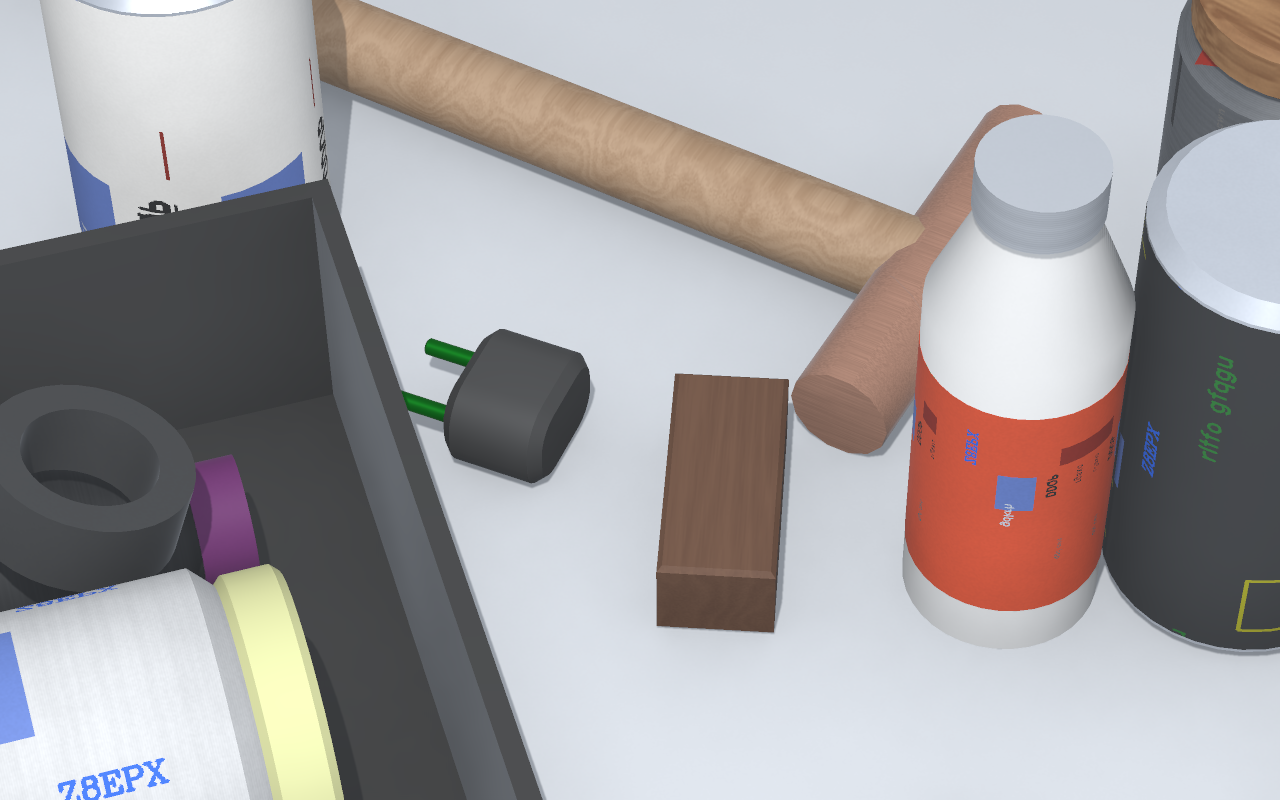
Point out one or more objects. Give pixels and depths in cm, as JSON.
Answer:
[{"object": "bottle", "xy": [1019, 392], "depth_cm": 80.2}]

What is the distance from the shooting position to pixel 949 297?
802 millimetres

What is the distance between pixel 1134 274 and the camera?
0.953 meters

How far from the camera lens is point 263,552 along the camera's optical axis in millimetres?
890

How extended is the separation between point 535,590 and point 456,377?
0.241 ft

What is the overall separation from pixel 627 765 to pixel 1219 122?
0.698 feet

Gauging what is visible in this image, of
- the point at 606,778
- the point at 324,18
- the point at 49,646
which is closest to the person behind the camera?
the point at 49,646

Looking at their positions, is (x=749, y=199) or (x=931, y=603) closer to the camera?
(x=931, y=603)

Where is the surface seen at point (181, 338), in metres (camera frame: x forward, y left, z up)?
(0.892, 0.114, 0.015)

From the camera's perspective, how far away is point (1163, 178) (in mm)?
808

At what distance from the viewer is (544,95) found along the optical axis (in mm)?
963

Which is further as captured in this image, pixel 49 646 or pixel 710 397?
pixel 710 397

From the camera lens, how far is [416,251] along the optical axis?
0.961 metres

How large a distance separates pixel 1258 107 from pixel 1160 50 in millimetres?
144

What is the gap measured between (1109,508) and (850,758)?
89 mm

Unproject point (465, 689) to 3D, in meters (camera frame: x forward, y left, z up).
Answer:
(0.796, 0.039, -0.064)

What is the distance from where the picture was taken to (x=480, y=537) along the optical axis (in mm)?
896

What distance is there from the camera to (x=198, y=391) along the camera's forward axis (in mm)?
908
